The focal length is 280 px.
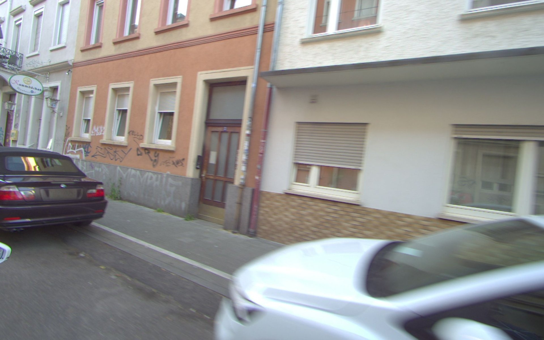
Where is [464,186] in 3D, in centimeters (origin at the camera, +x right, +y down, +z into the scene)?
(310, 13, 453)

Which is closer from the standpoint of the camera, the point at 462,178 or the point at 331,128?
the point at 462,178

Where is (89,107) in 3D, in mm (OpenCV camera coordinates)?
(-6920, -2538, 10563)

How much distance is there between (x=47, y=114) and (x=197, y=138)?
31.0 feet

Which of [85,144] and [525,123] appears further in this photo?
[85,144]

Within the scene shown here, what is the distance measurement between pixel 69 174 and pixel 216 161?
123 inches

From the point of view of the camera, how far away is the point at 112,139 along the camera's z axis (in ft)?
31.6

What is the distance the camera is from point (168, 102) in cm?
822

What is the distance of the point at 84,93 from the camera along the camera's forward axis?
425 inches

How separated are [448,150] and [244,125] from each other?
4.04 m

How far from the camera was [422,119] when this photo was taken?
4614mm

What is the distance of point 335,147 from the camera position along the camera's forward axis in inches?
211

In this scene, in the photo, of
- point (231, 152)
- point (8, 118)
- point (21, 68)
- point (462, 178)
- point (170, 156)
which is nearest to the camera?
point (462, 178)

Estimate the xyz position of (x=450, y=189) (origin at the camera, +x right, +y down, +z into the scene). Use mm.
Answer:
(2788, 175, 4397)

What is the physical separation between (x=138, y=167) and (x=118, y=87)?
2912 millimetres

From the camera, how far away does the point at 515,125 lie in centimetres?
399

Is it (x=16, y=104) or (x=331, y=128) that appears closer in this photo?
(x=331, y=128)

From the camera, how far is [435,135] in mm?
4507

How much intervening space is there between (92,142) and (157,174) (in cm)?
395

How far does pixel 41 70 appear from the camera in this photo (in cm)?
1225

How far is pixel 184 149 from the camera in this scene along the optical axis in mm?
7457

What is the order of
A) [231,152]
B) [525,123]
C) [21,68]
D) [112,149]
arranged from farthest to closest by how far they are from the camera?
1. [21,68]
2. [112,149]
3. [231,152]
4. [525,123]

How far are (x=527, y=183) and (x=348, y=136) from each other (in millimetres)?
2681
